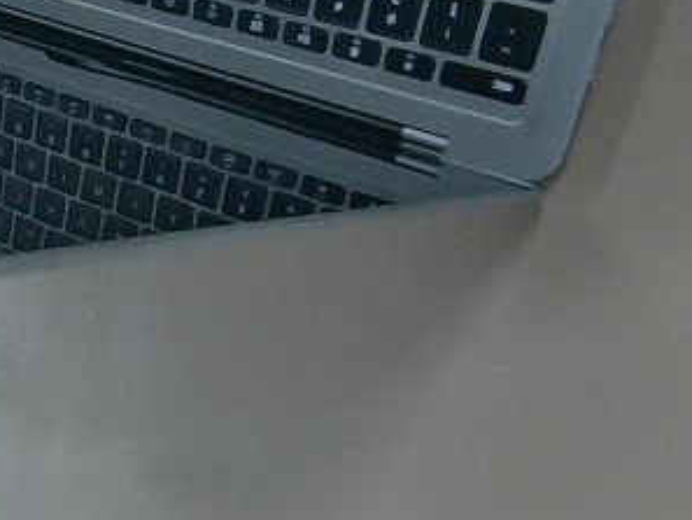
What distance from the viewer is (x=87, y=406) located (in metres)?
0.41

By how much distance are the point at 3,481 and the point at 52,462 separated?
0.03 m

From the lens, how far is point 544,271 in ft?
1.03

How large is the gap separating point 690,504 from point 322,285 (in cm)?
12.8

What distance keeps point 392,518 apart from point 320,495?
0.03m

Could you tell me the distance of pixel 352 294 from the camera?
13.64 inches

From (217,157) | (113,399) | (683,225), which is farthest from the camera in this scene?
(113,399)

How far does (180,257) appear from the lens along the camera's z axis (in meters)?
0.38

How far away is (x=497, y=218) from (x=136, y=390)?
0.517ft

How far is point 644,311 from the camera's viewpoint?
0.982 ft

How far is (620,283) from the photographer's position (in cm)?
30.2

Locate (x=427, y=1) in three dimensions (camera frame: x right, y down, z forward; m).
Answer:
(0.023, -0.074, 0.319)

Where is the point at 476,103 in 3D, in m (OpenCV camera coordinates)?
(0.036, -0.044, 0.313)

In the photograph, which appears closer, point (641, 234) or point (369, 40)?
point (641, 234)

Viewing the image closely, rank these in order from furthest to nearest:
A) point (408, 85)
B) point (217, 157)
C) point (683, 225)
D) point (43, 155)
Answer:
point (408, 85) > point (683, 225) > point (217, 157) > point (43, 155)

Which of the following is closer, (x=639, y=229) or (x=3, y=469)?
(x=639, y=229)

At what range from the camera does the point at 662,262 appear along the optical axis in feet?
0.97

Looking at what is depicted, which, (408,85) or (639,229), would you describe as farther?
(408,85)

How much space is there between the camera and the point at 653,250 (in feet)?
0.98

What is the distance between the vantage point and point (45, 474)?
42.8 cm

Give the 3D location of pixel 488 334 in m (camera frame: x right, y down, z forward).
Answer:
(0.042, 0.022, 0.323)

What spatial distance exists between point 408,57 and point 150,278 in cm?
13.1

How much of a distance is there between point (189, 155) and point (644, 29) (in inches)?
5.10
